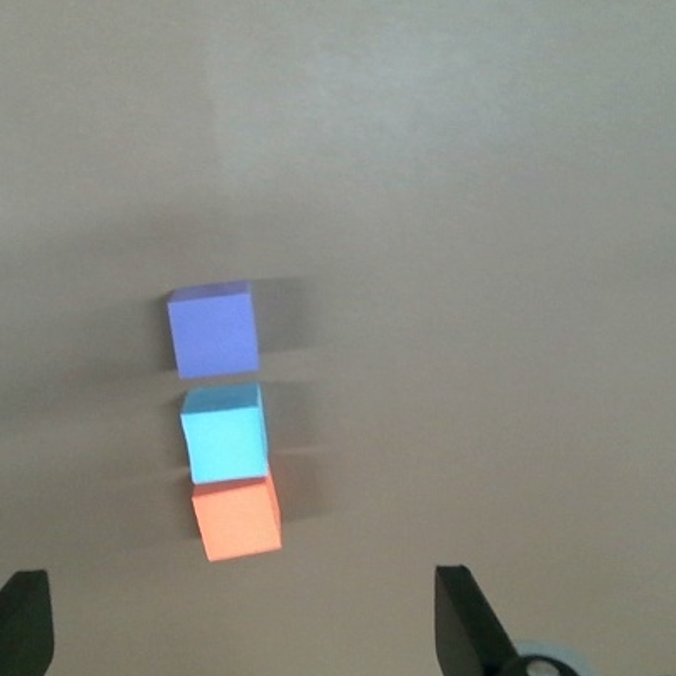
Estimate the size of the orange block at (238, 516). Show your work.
True size ~ 6.6 cm
Opposite edges: (199, 524), (278, 509)
Size in pixels = sqrt((278 - 199)**2 + (524 - 509)**2) = 80 px
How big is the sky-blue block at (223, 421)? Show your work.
True size ~ 7.5 cm
Opposite edges: (219, 388), (230, 479)
Size in pixels = sqrt((230 - 219)**2 + (479 - 388)**2) = 92 px
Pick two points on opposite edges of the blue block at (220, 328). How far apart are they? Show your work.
True size ~ 6.1 cm
Opposite edges: (173, 334), (254, 325)
Size in pixels = sqrt((254 - 173)**2 + (334 - 325)**2) = 81 px
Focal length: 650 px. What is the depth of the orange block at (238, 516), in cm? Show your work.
Distance from the camera = focal length * true size / size in pixels = 650 * 6.6 / 80 = 53.6 cm
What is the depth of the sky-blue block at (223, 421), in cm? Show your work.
Distance from the camera = focal length * true size / size in pixels = 650 * 7.5 / 92 = 53.0 cm
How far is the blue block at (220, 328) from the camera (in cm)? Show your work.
Distance from the camera = focal length * true size / size in pixels = 650 * 6.1 / 81 = 49.0 cm
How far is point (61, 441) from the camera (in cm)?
57.1
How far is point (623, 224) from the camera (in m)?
0.531
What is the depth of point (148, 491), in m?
0.588
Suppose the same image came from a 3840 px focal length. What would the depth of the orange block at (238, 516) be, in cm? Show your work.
Distance from the camera = focal length * true size / size in pixels = 3840 * 6.6 / 80 = 316.8 cm
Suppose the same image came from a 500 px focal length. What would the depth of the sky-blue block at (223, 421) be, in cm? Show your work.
Distance from the camera = focal length * true size / size in pixels = 500 * 7.5 / 92 = 40.8 cm
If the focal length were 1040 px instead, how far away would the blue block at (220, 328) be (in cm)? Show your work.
Distance from the camera = focal length * true size / size in pixels = 1040 * 6.1 / 81 = 78.3 cm
